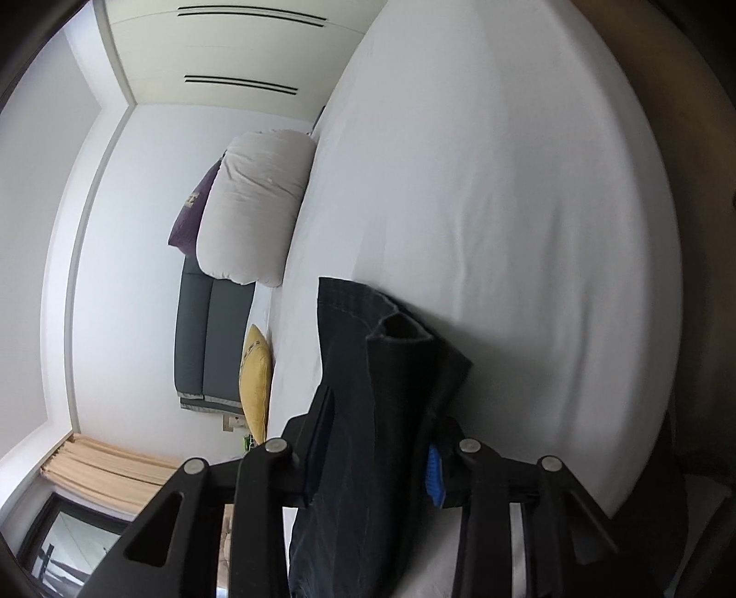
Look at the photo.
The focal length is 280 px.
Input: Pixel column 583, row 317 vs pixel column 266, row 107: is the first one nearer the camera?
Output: Yes
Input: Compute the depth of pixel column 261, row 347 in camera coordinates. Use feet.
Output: 3.8 feet
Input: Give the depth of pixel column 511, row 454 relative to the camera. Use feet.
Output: 0.3 feet
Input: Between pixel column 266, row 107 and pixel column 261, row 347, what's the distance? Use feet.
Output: 7.5 feet
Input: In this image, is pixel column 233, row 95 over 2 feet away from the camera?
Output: Yes
